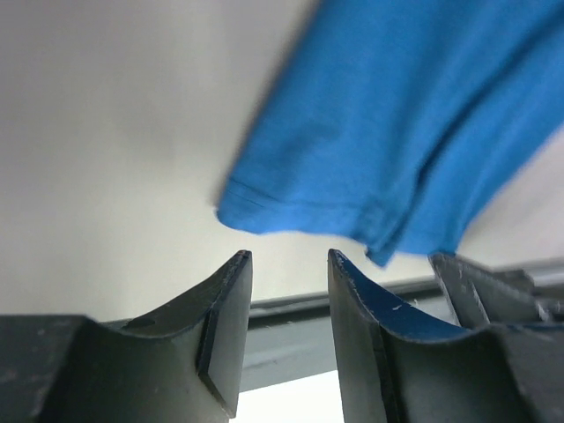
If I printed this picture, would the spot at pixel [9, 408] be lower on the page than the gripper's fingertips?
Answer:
Yes.
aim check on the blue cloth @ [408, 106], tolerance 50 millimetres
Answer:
no
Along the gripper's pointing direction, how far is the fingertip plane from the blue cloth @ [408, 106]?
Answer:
86 millimetres forward.
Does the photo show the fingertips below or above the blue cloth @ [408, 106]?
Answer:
Below.
